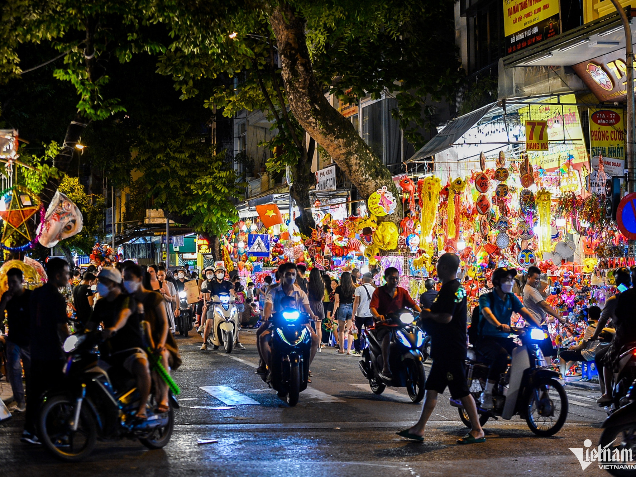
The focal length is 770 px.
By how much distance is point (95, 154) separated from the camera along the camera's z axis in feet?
93.6

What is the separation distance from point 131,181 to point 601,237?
21.1 metres

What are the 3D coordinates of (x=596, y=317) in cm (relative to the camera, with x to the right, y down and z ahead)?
(398, 113, 1111)

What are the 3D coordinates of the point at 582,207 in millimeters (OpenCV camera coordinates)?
(4686, -553, 13764)

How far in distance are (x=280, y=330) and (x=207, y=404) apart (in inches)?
52.9

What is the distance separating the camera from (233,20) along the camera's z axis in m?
15.0

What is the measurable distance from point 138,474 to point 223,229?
24028 millimetres

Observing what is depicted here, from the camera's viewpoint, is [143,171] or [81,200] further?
[81,200]

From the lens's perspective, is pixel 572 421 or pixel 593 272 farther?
pixel 593 272

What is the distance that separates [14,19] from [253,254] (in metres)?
11.4

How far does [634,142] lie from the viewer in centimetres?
1303

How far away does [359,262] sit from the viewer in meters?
20.2

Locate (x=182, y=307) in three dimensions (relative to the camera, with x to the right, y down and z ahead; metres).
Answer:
(-4.00, 2.04, 22.71)

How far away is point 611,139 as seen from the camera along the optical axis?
15817 millimetres

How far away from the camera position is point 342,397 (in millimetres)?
10734

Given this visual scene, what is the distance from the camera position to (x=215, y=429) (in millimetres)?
8279

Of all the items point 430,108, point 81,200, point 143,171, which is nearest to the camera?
point 430,108

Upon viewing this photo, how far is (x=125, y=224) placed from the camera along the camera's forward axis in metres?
57.4

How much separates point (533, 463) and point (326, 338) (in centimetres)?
1293

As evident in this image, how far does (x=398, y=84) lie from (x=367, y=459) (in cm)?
1975

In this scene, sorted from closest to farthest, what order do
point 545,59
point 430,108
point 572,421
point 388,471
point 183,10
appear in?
1. point 388,471
2. point 572,421
3. point 183,10
4. point 545,59
5. point 430,108

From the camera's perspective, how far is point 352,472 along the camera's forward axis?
21.0ft

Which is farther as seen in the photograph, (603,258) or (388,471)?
(603,258)
